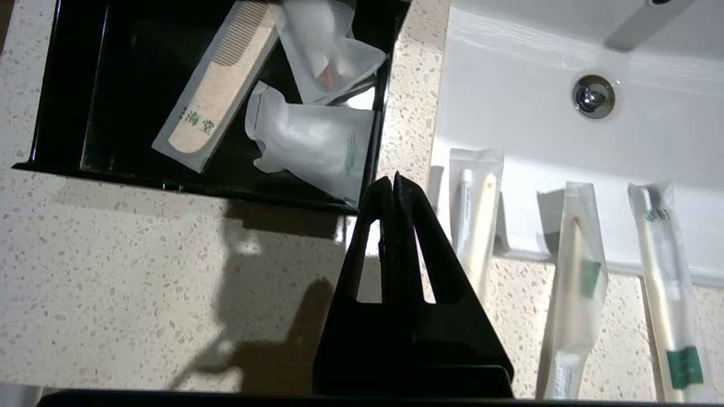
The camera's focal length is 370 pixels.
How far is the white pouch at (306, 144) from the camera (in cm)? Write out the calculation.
Real span ~ 8.2 cm
Edges: (245, 128), (365, 159)
Apparent span = sqrt((365 - 245)**2 + (159 - 128)**2) = 124 px
Distance = focal length * real span / apparent span = 370 * 8.2 / 124 = 24.5 cm
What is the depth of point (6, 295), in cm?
24.4
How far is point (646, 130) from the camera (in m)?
0.47
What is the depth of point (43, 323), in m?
0.24
